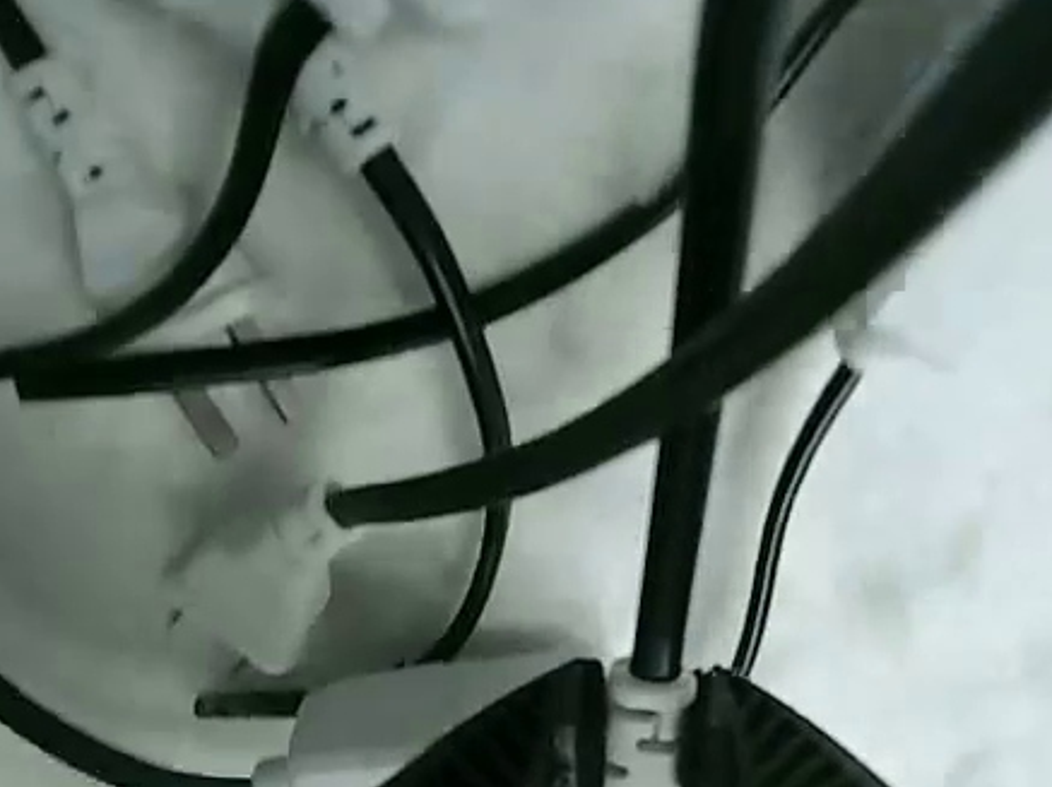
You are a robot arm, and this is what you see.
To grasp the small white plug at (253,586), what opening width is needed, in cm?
2.0 centimetres
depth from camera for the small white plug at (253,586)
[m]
Approximately 0.168 metres.
